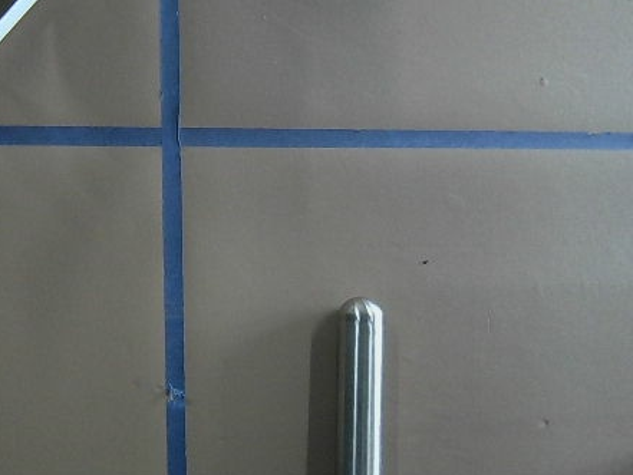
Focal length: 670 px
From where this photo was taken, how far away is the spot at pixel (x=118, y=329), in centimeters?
33.4

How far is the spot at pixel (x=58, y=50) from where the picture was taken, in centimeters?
33.1

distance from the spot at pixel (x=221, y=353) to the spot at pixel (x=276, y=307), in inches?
1.5

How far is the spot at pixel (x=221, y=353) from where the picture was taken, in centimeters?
34.5

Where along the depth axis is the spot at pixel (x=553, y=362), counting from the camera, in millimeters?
384

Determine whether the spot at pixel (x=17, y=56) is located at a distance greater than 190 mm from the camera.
Yes

